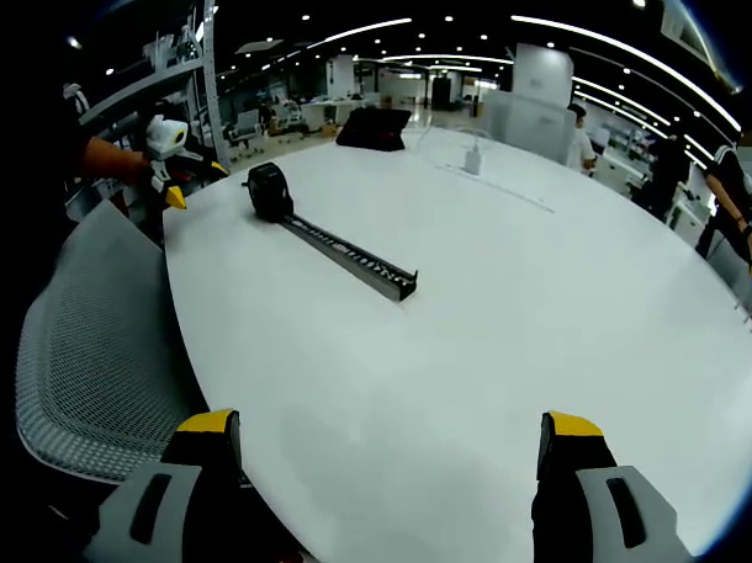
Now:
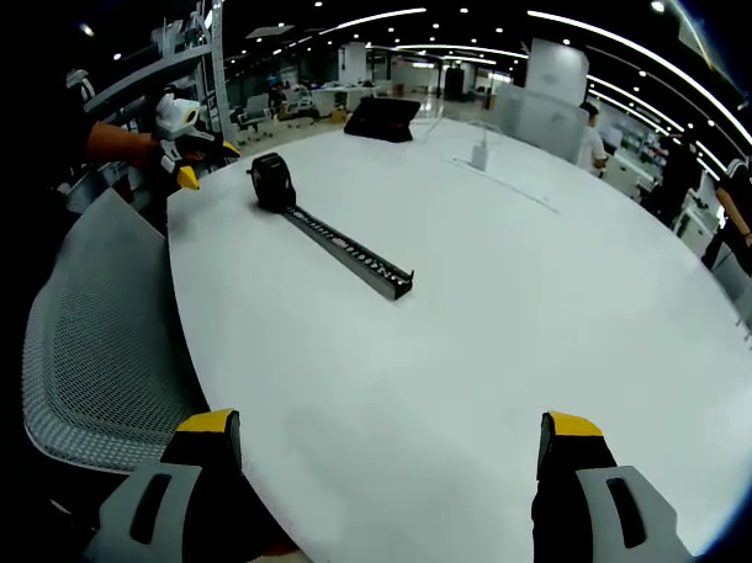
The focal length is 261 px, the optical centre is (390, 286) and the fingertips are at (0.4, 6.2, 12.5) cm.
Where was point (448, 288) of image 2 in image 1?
[451, 288]
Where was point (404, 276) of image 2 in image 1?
[408, 277]
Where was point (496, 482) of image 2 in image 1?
[502, 480]
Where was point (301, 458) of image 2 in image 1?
[302, 462]
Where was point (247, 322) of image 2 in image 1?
[249, 328]
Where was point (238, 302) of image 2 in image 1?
[239, 309]
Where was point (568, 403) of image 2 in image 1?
[571, 404]
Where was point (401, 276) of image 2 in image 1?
[405, 277]
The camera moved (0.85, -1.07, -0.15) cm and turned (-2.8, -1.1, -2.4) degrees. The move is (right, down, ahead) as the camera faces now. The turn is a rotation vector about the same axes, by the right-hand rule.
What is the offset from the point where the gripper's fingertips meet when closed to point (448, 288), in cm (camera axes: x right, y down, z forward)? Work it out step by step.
Same point in image 1: (451, 288)
Lens distortion: too large to triangulate
Depth ≈ 25.7 cm
Right of the camera = (x − centre x) × depth / focal length = (448 − 390) × 25.7 / 261 = 5.7 cm
Down from the camera = (y − centre y) × depth / focal length = (288 − 286) × 25.7 / 261 = 0.2 cm
Offset = (right, down, depth) − fingertips = (5.7, 0.2, 25.7) − (0.4, 6.2, 12.5) = (5.3, -6.0, 13.2) cm
If I closed now, would that point be between the fingertips? no
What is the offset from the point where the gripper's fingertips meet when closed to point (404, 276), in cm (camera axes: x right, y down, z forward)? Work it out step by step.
Same point in image 1: (408, 277)
Lens distortion: small
With the camera's turn undone = (408, 277) rotated by (2.8, 1.1, 2.4) degrees = (414, 265)
Parallax in y = 265 − 276 = -11 px
Pixels from centre = 265 − 286 = -21 px
Depth = (focal length × move down − pixels from centre × move ahead) / parallax = (261 × (-1.07) − (-21) × (-0.15)) / (-11) = (-279.27 − 3.15) / (-11) = -282.42 / (-11) = 25.7 cm
Right of the camera = (x − centre x) × depth / focal length = (404 − 390) × 25.7 / 261 = 1.4 cm
Down from the camera = (y − centre y) × depth / focal length = (276 − 286) × 25.7 / 261 = -1.0 cm
Offset = (right, down, depth) − fingertips = (1.4, -1.0, 25.7) − (0.4, 6.2, 12.5) = (1.0, -7.2, 13.2) cm
If I closed now, would that point be between the fingertips? no
